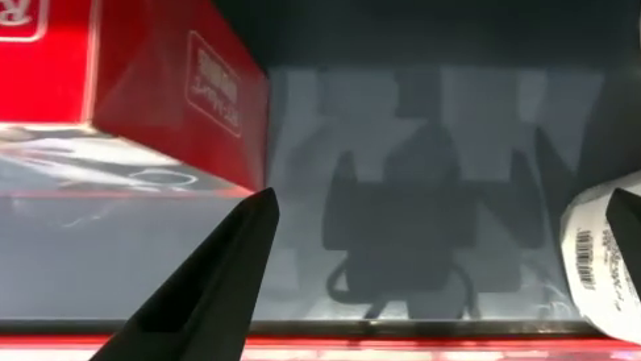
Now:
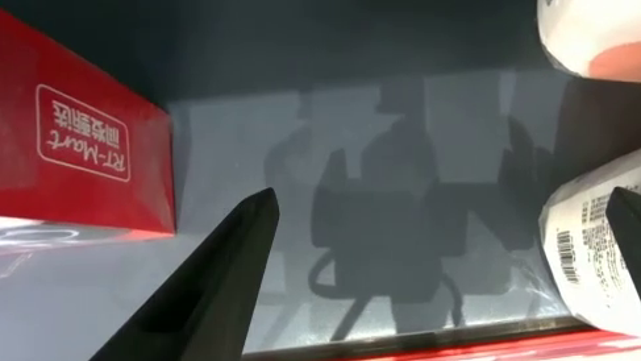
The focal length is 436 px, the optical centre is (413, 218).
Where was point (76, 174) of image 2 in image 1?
[207, 122]
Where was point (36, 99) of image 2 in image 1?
[188, 44]
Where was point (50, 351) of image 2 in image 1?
[133, 294]
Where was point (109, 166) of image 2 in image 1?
[228, 119]
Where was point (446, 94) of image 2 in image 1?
[539, 88]
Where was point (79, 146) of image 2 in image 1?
[211, 96]
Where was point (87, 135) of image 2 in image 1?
[217, 86]
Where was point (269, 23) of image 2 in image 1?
[373, 0]
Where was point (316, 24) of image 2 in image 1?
[419, 6]
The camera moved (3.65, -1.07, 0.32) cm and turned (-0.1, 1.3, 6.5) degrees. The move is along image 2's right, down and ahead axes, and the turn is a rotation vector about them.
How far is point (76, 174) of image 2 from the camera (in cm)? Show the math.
Match in image 1: (207, 122)
Lens distortion: small
With the camera's turn undone = (207, 122) rotated by (0.1, -1.3, -6.5) degrees = (185, 145)
Shift in x = 185 − 76 = 109 px
Pixels from centre = 185 − 413 = -228 px
Depth = (focal length × move right − pixels from centre × move ahead) ÷ shift = (436 × 3.65 − (-228) × 0.32) ÷ 109 = (1591.4 − (-72.96)) ÷ 109 = 1664.36 ÷ 109 = 15.3 cm
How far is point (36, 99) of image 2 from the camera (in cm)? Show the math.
Match in image 1: (188, 44)
Lens distortion: small
With the camera's turn undone = (188, 44) rotated by (0.1, -1.3, -6.5) degrees = (157, 68)
Shift in x = 157 − 36 = 121 px
Pixels from centre = 157 − 413 = -256 px
Depth = (focal length × move right − pixels from centre × move ahead) ÷ shift = (436 × 3.65 − (-256) × 0.32) ÷ 121 = (1591.4 − (-81.92)) ÷ 121 = 1673.32 ÷ 121 = 13.8 cm
